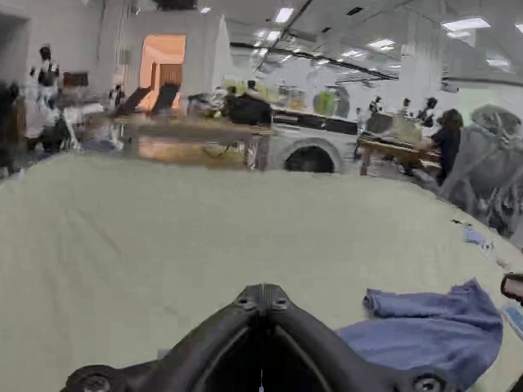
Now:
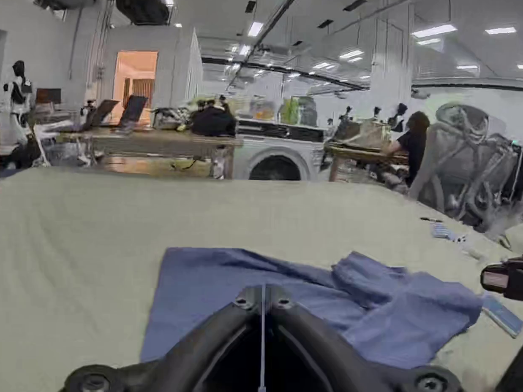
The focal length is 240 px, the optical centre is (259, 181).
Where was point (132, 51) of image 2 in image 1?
[159, 35]
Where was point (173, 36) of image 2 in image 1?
[201, 21]
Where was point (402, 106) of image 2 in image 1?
[433, 99]
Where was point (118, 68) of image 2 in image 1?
[145, 52]
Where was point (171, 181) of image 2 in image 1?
[204, 169]
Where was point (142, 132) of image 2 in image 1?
[175, 119]
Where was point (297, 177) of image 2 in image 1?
[330, 168]
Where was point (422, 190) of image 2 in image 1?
[453, 191]
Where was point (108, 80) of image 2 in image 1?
[135, 64]
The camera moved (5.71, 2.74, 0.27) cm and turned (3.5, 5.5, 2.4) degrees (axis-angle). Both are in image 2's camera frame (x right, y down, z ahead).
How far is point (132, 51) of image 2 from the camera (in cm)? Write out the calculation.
Match in image 1: (159, 35)
Lens distortion: too large to triangulate
Depth ≈ 507.9 cm
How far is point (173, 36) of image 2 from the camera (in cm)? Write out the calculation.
Match in image 1: (201, 21)
Lens distortion: too large to triangulate
Depth ≈ 519.0 cm
